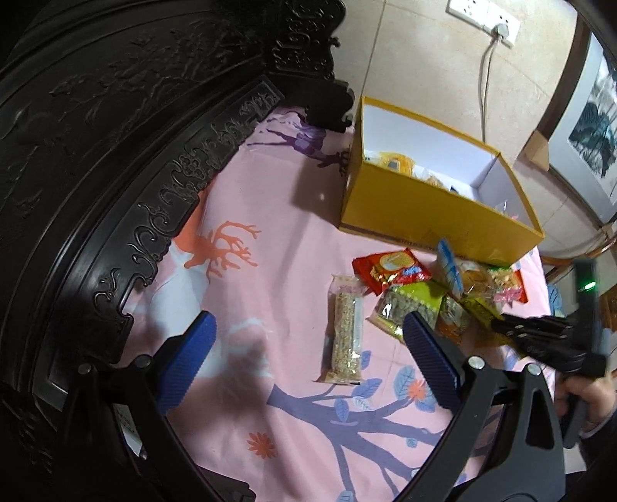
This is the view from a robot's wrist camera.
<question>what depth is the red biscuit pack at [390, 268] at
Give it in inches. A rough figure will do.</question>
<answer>11 inches</answer>
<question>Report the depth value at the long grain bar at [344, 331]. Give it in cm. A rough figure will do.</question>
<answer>23 centimeters</answer>
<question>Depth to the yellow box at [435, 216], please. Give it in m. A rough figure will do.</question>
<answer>0.26 meters</answer>
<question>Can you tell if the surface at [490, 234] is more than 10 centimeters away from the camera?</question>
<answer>yep</answer>
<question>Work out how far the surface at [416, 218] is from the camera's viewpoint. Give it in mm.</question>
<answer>273 millimeters</answer>
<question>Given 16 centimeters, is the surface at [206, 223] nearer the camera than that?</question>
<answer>nope</answer>
